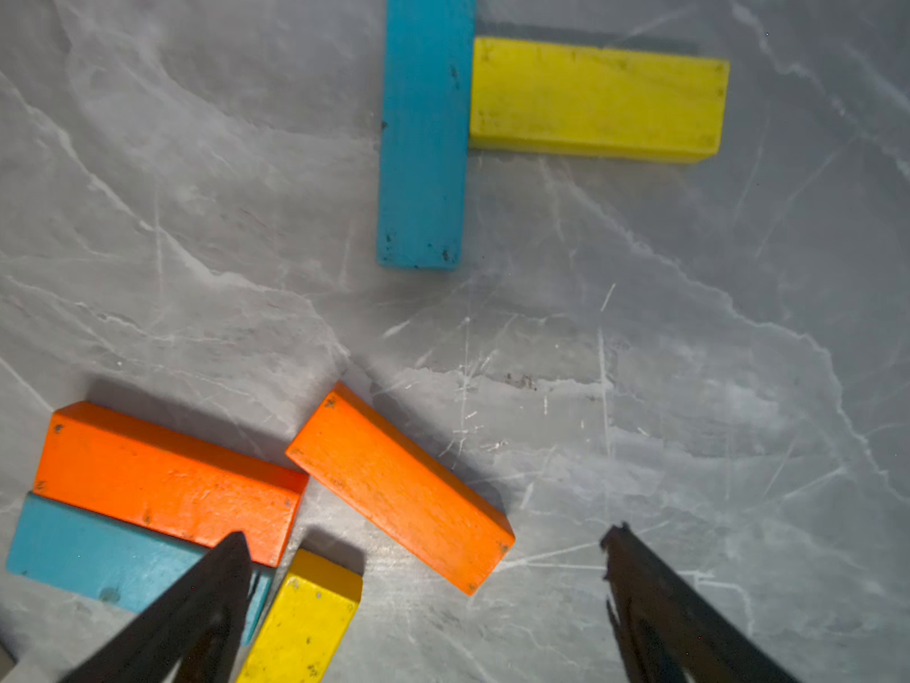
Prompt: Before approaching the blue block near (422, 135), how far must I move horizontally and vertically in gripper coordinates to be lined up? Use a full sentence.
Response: The in-plane displacement from the gripper axis to the blue block near (422, 135) amounts to 4 mm left and 86 mm up.

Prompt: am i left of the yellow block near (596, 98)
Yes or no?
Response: yes

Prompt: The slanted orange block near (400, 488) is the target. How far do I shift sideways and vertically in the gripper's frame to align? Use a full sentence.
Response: To center the slanted orange block near (400, 488) on the tool axis, the gripper moves 12 mm left and 25 mm down.

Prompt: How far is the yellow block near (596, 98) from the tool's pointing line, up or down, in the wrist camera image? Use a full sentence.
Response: The vertical component of the yellow block near (596, 98)'s offset from the gripper axis, in the wrist image, is 97 mm up.

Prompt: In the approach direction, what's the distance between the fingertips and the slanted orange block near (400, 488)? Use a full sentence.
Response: In the pointing direction, the distance still to close between the jaws and the slanted orange block near (400, 488) is 43 mm.

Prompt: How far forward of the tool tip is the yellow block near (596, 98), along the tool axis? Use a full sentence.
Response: Along the tool axis, the yellow block near (596, 98) sits beyond the tool tip by 90 mm.

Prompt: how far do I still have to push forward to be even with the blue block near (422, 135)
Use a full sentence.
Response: Only counting the approach direction, the blue block near (422, 135) is forward of the fingertip plane by 81 mm.

